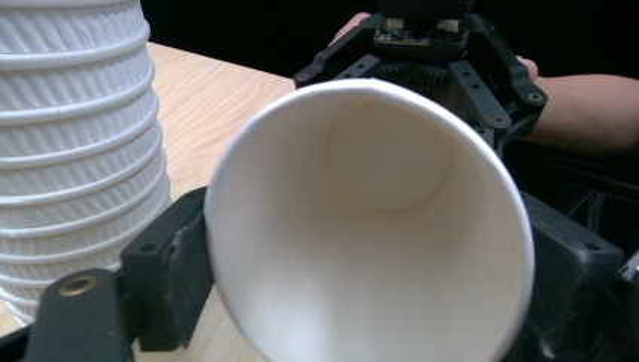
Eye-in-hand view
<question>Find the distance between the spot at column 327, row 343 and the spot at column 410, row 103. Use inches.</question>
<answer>approximately 2.6 inches</answer>
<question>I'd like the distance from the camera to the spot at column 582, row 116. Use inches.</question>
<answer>approximately 12.3 inches</answer>
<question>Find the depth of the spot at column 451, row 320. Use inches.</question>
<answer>approximately 3.3 inches</answer>
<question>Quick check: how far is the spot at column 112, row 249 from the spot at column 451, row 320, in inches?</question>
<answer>approximately 5.2 inches</answer>
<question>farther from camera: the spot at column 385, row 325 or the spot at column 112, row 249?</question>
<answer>the spot at column 112, row 249</answer>
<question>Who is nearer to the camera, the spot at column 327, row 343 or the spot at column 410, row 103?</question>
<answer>the spot at column 410, row 103</answer>
